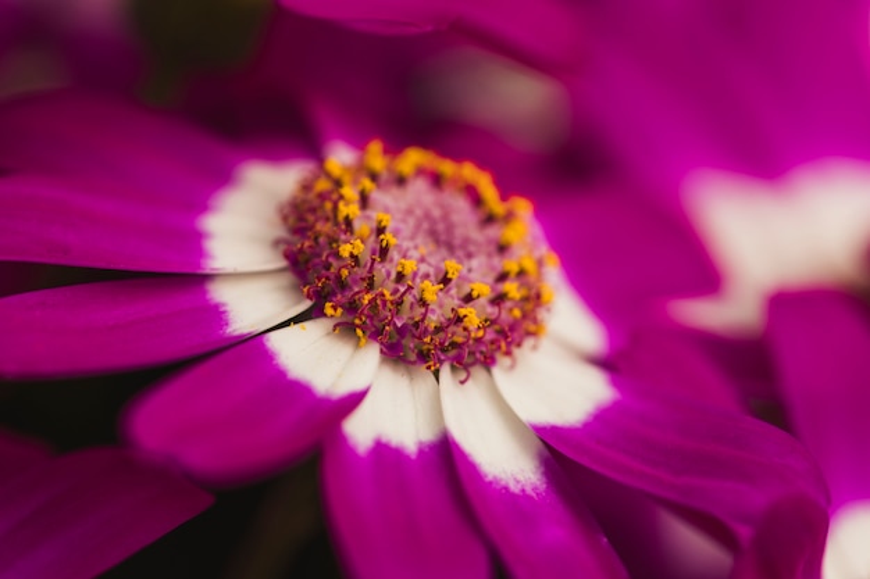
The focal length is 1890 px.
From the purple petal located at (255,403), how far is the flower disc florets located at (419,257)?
About 1.2 centimeters

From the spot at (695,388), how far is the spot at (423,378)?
About 1.2 centimeters

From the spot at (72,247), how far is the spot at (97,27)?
About 3.0 centimeters

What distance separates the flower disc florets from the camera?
About 7.5 centimeters

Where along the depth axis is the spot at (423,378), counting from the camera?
About 7.1 centimeters

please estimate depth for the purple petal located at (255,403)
About 6.6 centimeters

